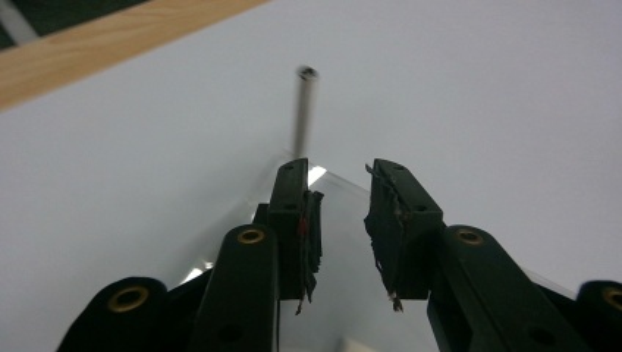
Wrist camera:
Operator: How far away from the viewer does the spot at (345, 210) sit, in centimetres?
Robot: 15.6
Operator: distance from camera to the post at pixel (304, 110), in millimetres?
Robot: 186
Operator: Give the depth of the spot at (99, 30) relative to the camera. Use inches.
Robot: 9.4
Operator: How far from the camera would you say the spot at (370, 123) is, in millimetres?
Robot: 189
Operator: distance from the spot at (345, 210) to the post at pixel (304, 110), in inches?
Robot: 2.6
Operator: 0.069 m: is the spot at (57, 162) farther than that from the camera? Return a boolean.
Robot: True
